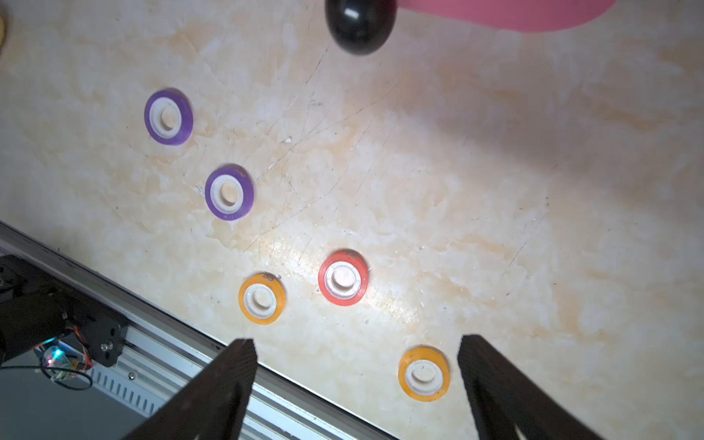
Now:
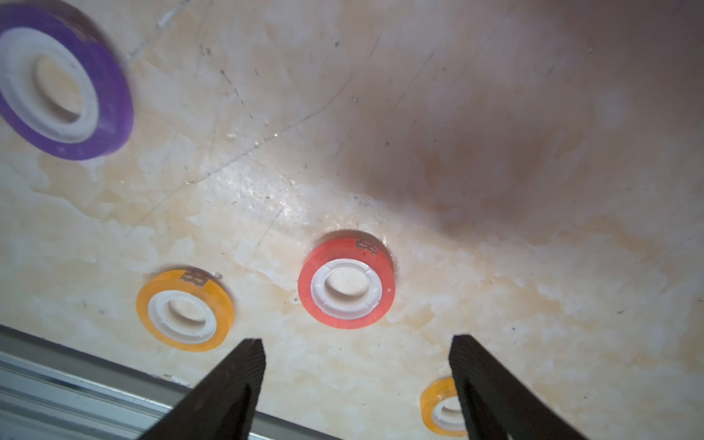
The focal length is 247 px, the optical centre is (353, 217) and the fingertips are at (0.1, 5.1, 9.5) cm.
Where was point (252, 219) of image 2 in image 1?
[297, 244]
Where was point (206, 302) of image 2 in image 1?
[273, 291]
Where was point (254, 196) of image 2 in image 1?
[299, 233]
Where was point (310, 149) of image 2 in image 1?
[323, 210]
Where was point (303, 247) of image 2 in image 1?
[321, 258]
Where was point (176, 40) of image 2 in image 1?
[273, 173]
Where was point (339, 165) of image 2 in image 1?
[336, 216]
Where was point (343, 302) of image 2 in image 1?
[342, 290]
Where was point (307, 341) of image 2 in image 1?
[324, 320]
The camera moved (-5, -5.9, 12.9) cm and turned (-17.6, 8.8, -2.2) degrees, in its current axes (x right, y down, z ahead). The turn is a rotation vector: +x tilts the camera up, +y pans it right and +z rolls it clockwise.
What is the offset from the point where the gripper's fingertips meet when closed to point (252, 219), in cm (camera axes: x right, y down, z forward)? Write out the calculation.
Match in image 1: (297, 244)
Lens distortion: small, but non-square pixels can throw off triangulation
Depth ≈ 13.4 cm
Right of the camera = (x − centre x) × depth / focal length = (252 − 353) × 13.4 / 247 = -5.5 cm
Down from the camera = (y − centre y) × depth / focal length = (219 − 217) × 13.4 / 247 = 0.1 cm
Offset = (right, down, depth) − fingertips = (-5.5, 0.1, 13.4) − (0.1, 5.1, 9.5) = (-5.6, -5.0, 3.9) cm
If I closed now, would that point be between the fingertips? no
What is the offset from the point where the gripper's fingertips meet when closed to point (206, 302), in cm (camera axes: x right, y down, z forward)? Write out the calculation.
Match in image 1: (273, 291)
Lens distortion: small
Corrected for the turn = (273, 291) rotated by (17.6, -8.8, 2.2) degrees = (231, 211)
Disparity in y = 211 − 302 = -91 px
Pixels from centre = 211 − 217 = -6 px
Depth = (focal length × move down − pixels from centre × move ahead) / disparity = (247 × (-5.9) − (-6) × 12.9) / (-91) = (-1457.3 − (-77.4)) / (-91) = -1379.9 / (-91) = 15.2 cm
Right of the camera ≈ -9.0 cm
Down from the camera ≈ 4.9 cm
Offset = (right, down, depth) − fingertips = (-9.0, 4.9, 15.2) − (0.1, 5.1, 9.5) = (-9.1, -0.2, 5.7) cm
If I closed now, would that point be between the fingertips? no
